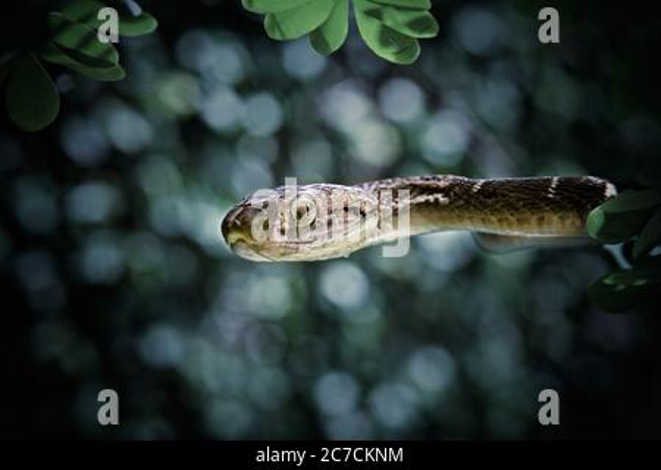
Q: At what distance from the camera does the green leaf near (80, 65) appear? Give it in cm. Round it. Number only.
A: 24
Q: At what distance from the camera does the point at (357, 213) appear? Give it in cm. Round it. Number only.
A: 29
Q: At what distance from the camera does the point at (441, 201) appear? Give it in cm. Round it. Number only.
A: 29
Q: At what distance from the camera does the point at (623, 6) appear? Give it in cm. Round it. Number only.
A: 23
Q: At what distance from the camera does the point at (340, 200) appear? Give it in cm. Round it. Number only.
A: 28
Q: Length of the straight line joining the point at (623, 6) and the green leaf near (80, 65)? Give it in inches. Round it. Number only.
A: 5
